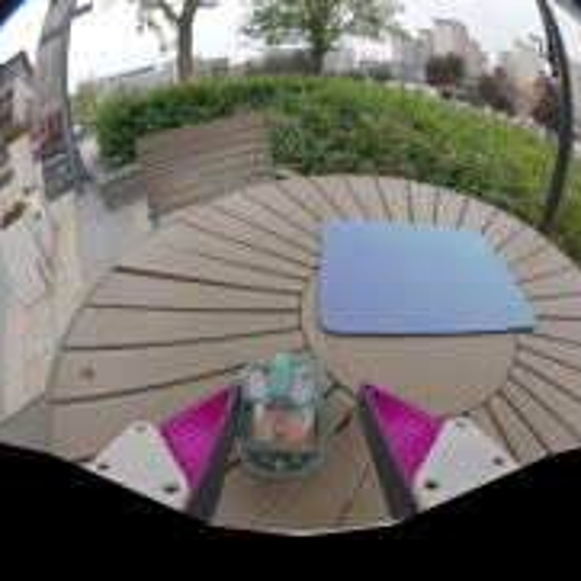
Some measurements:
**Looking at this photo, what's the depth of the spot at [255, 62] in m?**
Its depth is about 3.761 meters.

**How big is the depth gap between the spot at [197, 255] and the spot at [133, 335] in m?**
Around 0.103 meters deeper.

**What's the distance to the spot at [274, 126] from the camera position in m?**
The camera is 2.121 meters from the spot at [274, 126].

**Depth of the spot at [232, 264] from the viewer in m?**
0.340 meters, roughly.

